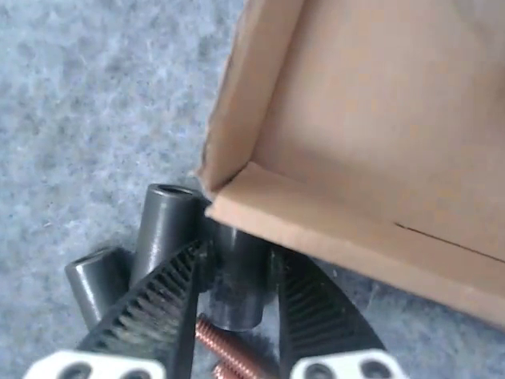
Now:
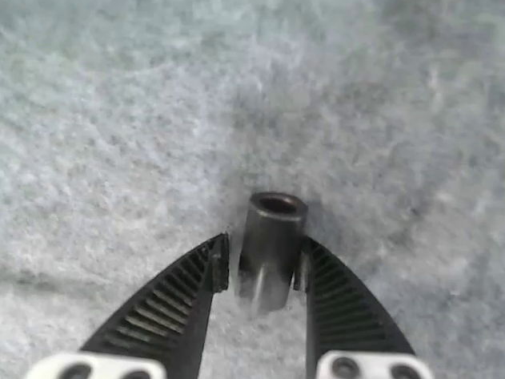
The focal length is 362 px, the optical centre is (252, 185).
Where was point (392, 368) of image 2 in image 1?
on the gripper
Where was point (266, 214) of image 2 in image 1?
moved
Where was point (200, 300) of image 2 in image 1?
on the gripper
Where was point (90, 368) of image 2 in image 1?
on the gripper
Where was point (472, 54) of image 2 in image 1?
out of view
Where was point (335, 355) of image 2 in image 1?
on the gripper
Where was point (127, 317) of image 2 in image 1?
on the gripper
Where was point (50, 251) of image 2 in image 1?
out of view
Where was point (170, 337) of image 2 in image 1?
on the gripper
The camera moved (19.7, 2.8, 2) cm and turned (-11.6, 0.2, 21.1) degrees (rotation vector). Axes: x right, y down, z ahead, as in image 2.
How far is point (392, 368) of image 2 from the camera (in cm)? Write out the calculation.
Same point in image 1: it moves with the camera, so can't triangulate
Estimated depth ~ 7.3 cm
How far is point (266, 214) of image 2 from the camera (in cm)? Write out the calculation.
Same point in image 1: it moved, so can't triangulate
Estimated depth ~ 10.6 cm
